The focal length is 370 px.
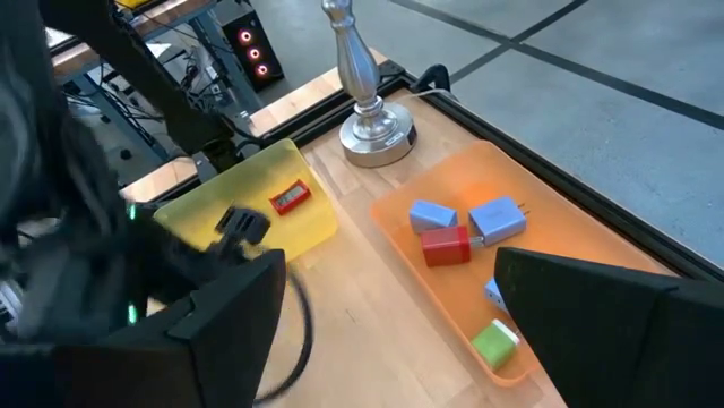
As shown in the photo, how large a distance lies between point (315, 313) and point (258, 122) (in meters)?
0.461

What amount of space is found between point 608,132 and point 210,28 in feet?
7.110

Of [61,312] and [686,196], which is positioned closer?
[61,312]

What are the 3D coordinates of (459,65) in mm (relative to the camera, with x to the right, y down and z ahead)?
(600, -821, 2196)

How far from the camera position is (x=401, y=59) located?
94.74 inches

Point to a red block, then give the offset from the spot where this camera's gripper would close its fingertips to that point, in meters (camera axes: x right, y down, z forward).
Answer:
(446, 245), offset (0.091, 0.032, 0.325)

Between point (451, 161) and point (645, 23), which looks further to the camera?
point (645, 23)

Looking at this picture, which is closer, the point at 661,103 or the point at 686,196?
the point at 686,196

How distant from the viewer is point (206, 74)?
2311mm

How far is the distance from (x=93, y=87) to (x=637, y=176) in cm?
235.1

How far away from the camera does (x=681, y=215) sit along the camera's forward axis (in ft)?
4.188

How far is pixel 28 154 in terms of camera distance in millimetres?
206

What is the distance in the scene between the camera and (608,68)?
183.9 centimetres

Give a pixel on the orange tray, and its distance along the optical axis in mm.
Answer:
(554, 230), 442 mm

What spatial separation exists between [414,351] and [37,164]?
370mm

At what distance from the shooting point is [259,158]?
0.624 metres

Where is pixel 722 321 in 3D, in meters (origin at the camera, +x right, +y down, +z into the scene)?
(0.049, 0.016, 0.049)

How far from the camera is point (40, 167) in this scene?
0.688 feet

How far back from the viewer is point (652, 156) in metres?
1.450
